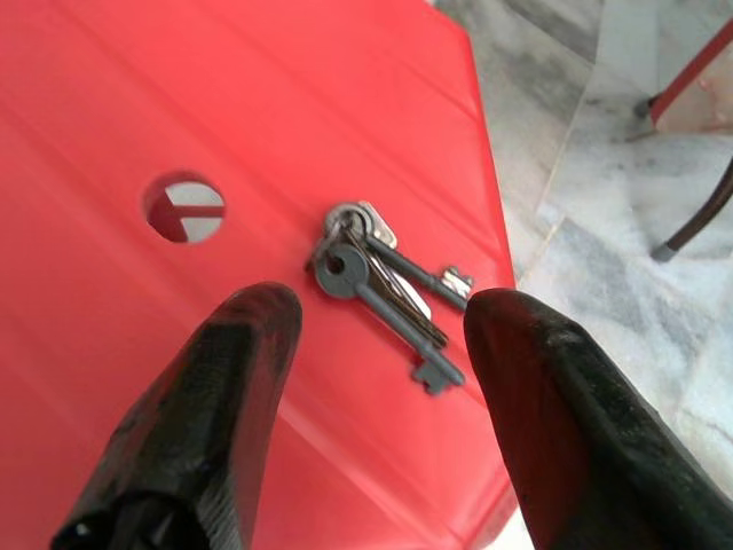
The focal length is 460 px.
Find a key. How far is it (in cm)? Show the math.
Location: (341, 269)
Endpoints: (325, 254), (454, 384)
Apparent size = √((454 − 325)² + (384 − 254)²) = 183 px
Actual size ≈ 6.6 cm
Depth = focal length × actual size ÷ apparent size = 460 × 6.6 ÷ 183 = 16.6 cm
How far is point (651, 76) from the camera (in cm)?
84.5
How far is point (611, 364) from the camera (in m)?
0.065
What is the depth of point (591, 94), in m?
0.819
